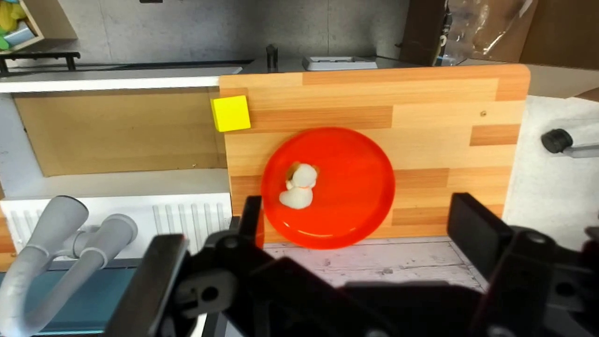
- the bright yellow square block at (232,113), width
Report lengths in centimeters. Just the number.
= 4.3
